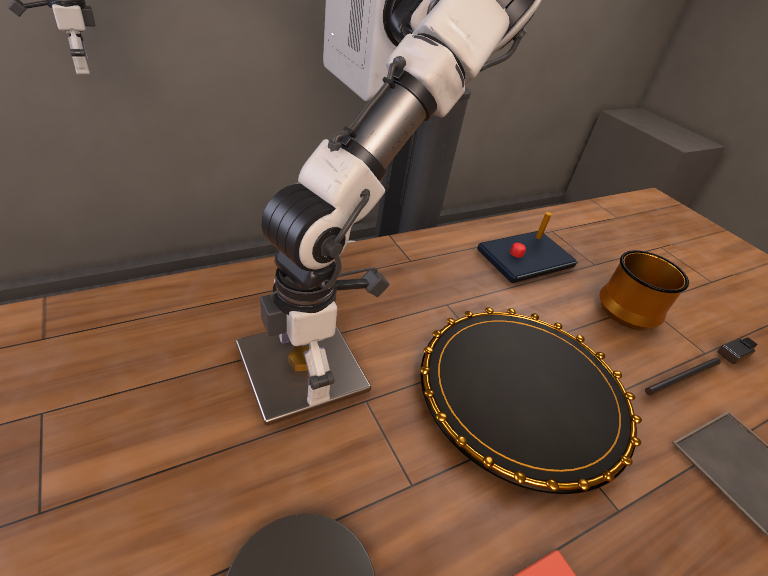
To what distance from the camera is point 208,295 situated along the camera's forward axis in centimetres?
69.7

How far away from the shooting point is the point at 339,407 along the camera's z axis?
0.578 meters

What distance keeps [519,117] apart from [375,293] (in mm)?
2032

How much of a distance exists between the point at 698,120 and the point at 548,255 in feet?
7.035

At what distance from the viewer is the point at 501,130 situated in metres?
2.281

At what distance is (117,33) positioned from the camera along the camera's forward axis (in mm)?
1354

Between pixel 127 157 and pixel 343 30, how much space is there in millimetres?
968

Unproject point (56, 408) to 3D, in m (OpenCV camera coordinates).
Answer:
(-0.372, 0.137, 0.527)

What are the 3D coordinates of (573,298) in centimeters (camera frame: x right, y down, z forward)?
(33.1, 1.8, 81.1)

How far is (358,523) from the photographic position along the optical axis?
476mm

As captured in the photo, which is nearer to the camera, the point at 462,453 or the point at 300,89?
the point at 462,453

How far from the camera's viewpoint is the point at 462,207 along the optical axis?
249.3 cm

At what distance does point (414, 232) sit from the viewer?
903mm

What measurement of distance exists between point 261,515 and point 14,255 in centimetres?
166.2

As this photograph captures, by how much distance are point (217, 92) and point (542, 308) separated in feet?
4.426

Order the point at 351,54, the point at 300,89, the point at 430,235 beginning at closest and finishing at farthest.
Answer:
the point at 430,235, the point at 351,54, the point at 300,89

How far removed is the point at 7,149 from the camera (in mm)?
1409

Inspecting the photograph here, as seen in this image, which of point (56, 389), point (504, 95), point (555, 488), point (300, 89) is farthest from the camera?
point (504, 95)

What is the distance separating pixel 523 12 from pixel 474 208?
2.079 meters

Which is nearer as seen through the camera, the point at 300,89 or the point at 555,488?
the point at 555,488

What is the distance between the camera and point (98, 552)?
426 millimetres

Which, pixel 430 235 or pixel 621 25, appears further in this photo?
pixel 621 25

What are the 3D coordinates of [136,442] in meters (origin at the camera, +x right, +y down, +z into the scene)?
(-0.271, 0.169, 0.509)
